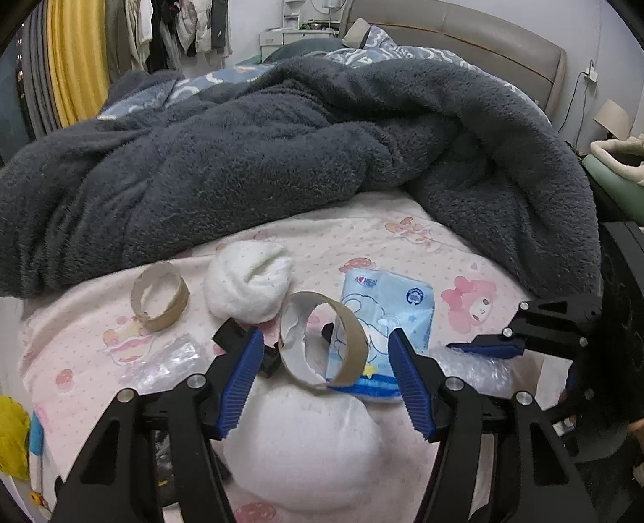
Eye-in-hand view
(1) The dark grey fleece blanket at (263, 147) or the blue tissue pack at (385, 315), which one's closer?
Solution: blue tissue pack
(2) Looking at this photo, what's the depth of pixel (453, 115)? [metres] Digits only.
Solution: 0.214
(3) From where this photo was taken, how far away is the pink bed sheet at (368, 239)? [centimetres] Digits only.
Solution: 24.1
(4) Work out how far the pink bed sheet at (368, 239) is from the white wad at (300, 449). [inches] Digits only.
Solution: 7.5
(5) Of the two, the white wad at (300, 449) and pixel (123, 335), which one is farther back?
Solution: pixel (123, 335)
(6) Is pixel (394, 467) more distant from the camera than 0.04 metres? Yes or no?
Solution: yes
